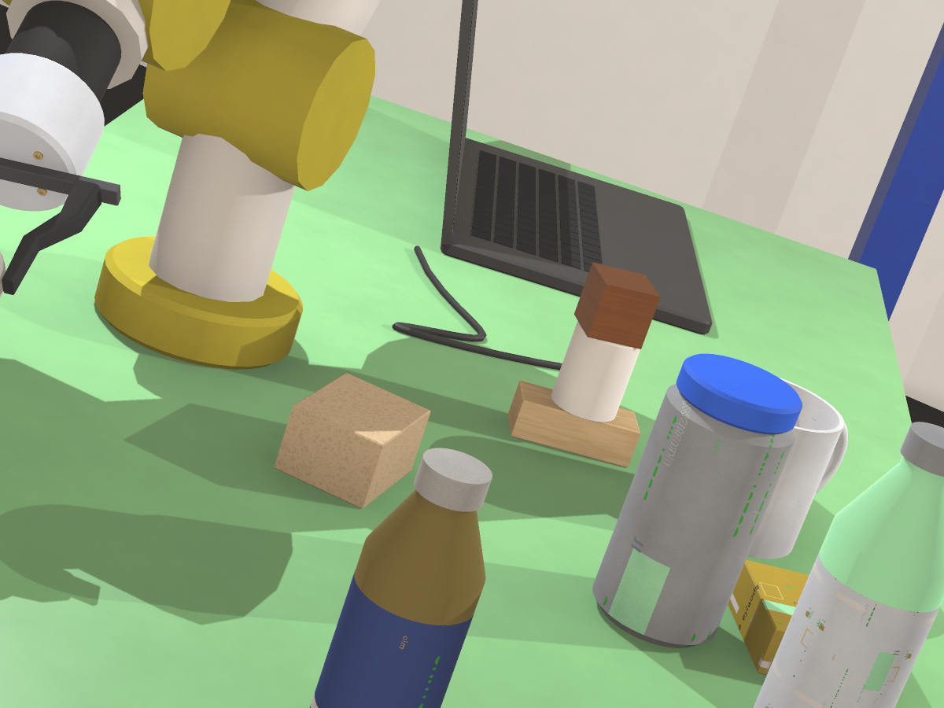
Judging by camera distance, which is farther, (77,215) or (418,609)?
(77,215)

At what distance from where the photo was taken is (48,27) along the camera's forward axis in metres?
1.022

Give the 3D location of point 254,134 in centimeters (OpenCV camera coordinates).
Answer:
(-12.8, -12.9, 116.4)

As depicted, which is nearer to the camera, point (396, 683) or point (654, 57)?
point (396, 683)

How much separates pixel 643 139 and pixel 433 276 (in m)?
3.170

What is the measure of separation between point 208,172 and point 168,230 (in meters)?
0.050

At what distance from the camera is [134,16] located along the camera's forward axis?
104.7 centimetres

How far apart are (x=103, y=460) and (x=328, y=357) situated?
258 mm

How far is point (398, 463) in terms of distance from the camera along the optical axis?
1127 mm

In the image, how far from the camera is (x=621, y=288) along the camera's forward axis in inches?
48.00

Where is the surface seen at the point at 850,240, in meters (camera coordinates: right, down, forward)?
(0.854, -0.256, 4.463)

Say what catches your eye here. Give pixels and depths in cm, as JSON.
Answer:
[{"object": "box", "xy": [352, 440], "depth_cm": 108.7}, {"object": "jar", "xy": [697, 500], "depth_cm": 102.0}]

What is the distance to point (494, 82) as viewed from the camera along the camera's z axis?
184.87 inches

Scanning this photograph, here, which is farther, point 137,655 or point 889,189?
point 889,189

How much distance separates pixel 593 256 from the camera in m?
1.627

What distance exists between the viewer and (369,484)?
1.090 meters

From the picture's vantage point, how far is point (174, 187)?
1211 mm

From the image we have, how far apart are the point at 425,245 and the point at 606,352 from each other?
0.358m
